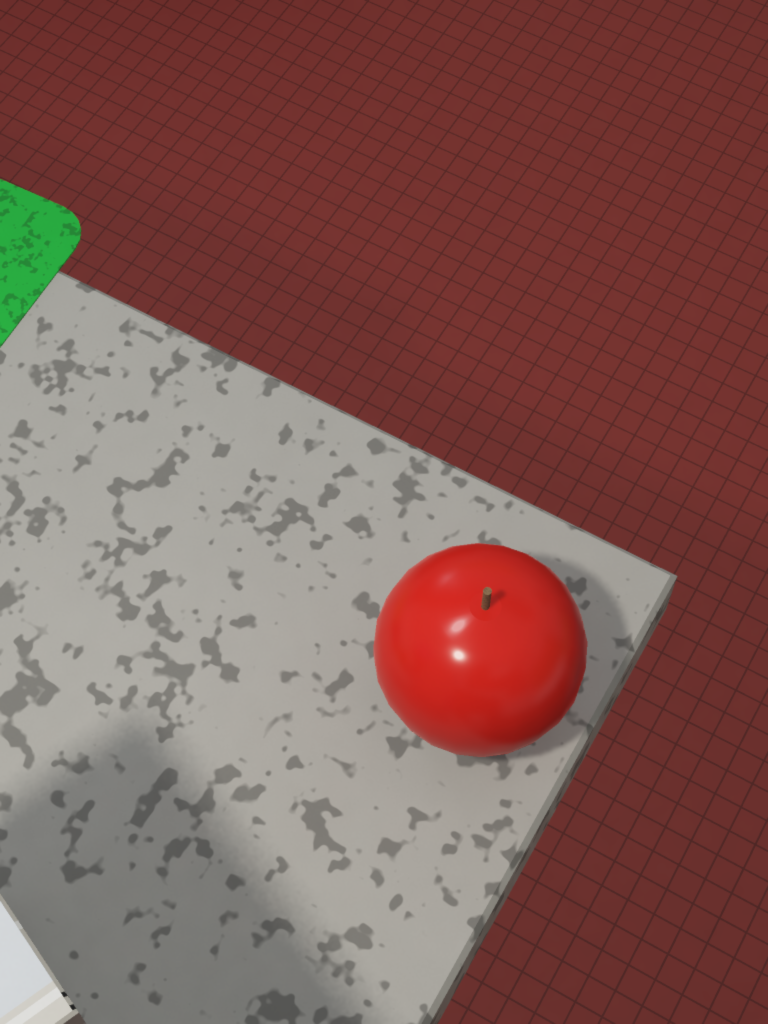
Which is farther from the spot the photo was taken from, the surface at [486, 25] or the surface at [626, 691]?

The surface at [486, 25]

What's the depth to the surface at [581, 92], in cm?

192.4 cm

Camera-to-surface at [396, 554] range, in cm?

57.5 cm

What's the distance to the surface at [259, 496] from the camera position, in cm?

58.5 cm

The surface at [27, 1018] — depth, in cm?

32.7 cm

From this vantage point, how far off is the surface at [548, 639], in cm?

50.0 cm

